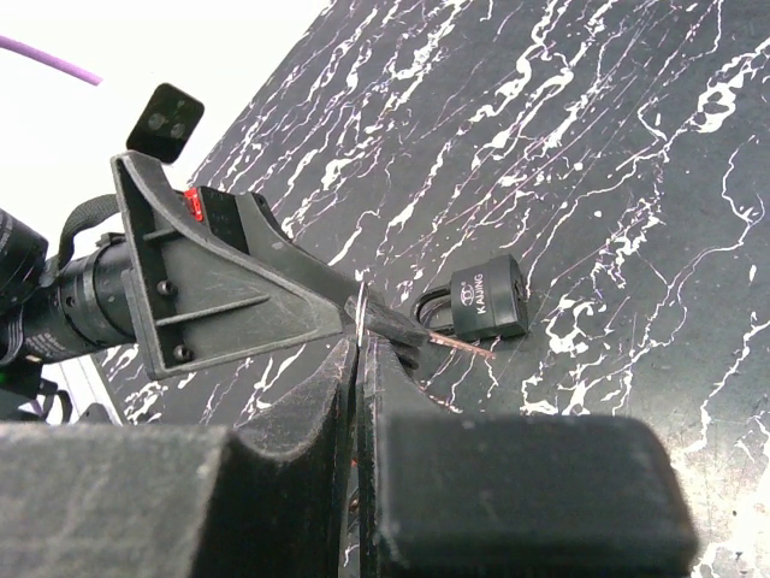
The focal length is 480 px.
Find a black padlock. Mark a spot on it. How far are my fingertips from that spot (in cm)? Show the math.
Where the fingertips would meet: pixel (360, 346), depth: about 14.9 cm
Black padlock: pixel (485, 294), depth: about 33.2 cm
Ahead = object depth - fingertip depth = 33.2 - 14.9 = 18.3 cm
Right of the fingertips: about 7.8 cm
Down from the fingertips: about -1.6 cm
Total distance = sqrt(ahead^2 + right^2 + down^2) = sqrt(18.3^2 + 7.8^2 + (-1.6)^2) = 20.0 cm
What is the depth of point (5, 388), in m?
0.268
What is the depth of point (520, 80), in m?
0.441
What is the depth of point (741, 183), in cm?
30.6
